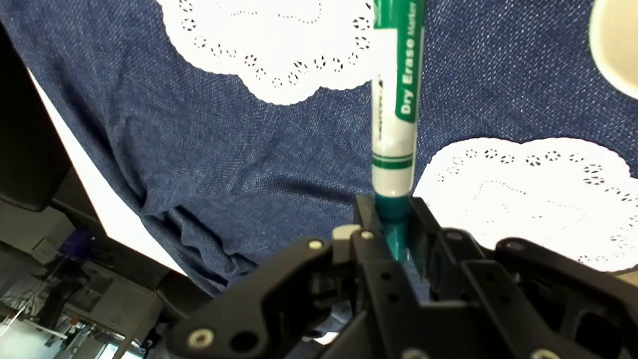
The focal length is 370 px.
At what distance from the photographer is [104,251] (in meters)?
4.099

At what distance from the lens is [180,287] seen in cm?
119.3

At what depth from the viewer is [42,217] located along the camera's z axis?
3.260m

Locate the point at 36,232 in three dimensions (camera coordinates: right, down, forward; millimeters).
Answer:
(-2471, 453, 3179)

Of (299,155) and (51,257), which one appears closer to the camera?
(299,155)

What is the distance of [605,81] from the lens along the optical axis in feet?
0.826

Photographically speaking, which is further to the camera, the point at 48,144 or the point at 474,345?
the point at 48,144

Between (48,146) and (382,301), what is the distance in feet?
3.732

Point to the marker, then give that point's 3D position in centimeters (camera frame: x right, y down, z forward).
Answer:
(394, 114), at (2.7, -2.5, 13.8)

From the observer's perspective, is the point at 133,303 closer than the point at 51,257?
No

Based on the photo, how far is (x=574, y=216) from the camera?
0.355m

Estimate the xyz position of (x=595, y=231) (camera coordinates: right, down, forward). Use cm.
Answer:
(26.9, 5.0, 36.0)

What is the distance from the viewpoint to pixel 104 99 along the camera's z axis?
49.7 centimetres

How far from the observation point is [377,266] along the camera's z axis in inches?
4.03

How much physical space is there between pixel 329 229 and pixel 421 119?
259 mm

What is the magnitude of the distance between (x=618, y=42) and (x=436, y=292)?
13.8 cm

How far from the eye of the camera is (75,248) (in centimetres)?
361.0

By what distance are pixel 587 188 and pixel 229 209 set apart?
488mm
